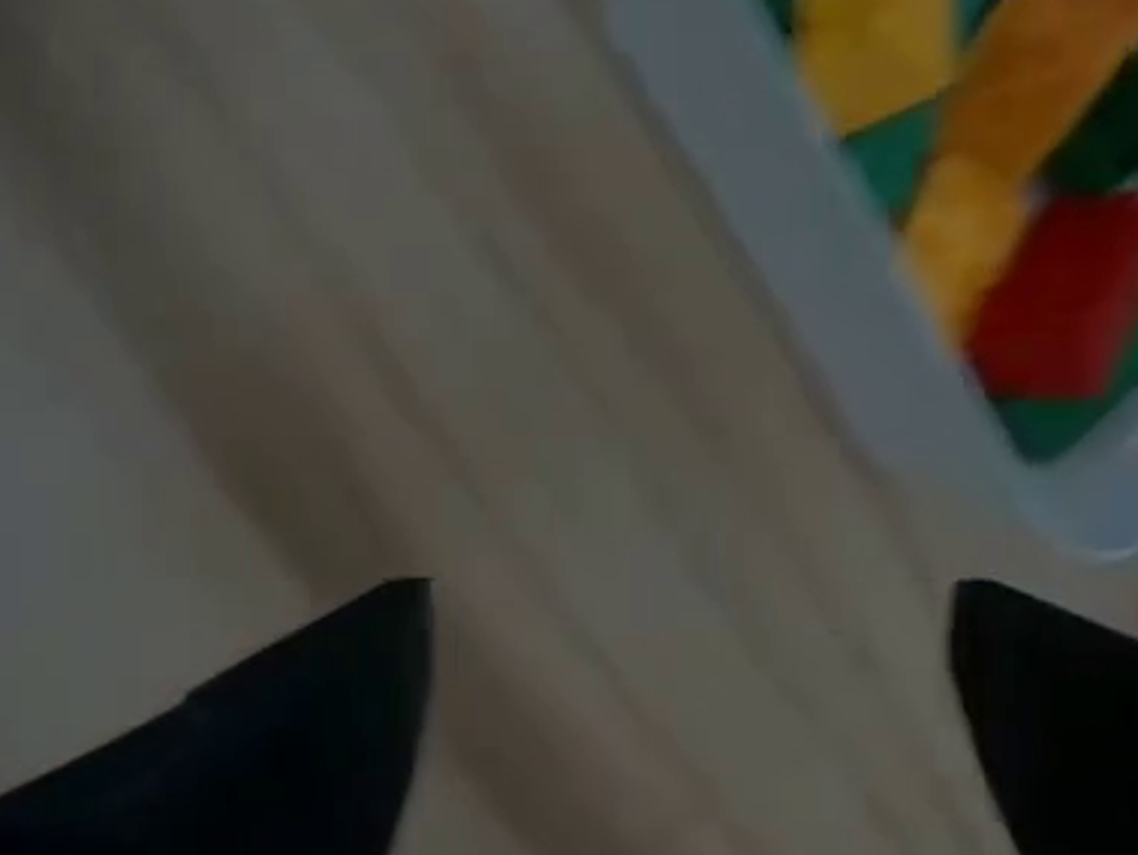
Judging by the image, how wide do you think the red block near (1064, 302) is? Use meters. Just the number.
0.034
